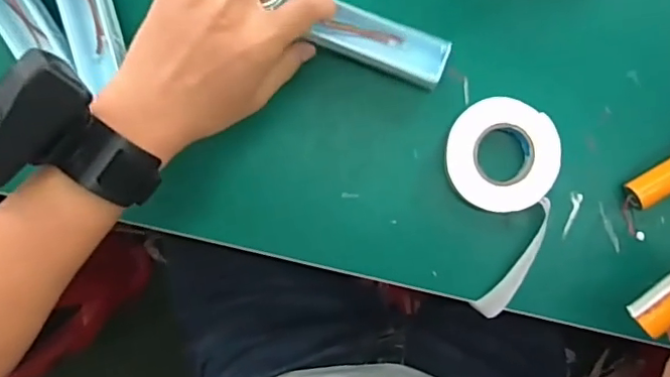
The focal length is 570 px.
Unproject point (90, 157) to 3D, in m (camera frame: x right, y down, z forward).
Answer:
(-0.131, -0.015, 0.331)

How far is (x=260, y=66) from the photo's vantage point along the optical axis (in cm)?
35.5

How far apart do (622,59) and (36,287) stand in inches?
16.18

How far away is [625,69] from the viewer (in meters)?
0.40

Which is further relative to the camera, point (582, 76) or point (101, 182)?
point (582, 76)

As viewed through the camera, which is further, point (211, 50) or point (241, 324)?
point (241, 324)

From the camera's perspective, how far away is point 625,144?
397mm

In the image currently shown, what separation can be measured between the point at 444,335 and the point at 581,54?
10.87 inches

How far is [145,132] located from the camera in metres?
0.34

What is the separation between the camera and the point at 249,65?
0.35 meters

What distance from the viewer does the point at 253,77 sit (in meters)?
0.36

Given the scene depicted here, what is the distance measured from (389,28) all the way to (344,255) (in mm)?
162

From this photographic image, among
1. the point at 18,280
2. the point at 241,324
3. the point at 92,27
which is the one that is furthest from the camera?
the point at 241,324

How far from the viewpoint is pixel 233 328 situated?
1.803ft

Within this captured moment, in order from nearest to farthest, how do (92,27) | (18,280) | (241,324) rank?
(18,280) < (92,27) < (241,324)

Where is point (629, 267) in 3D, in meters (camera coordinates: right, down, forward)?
(0.219, 0.059, 0.397)

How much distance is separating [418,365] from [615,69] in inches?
11.66

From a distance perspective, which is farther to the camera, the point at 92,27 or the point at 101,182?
the point at 92,27

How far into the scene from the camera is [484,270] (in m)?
0.41

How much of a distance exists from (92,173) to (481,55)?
26.7 centimetres

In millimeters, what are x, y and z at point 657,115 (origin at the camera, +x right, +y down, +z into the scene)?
(236, -53, 395)

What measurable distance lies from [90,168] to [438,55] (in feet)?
0.72

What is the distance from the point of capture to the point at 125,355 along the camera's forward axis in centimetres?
112.0
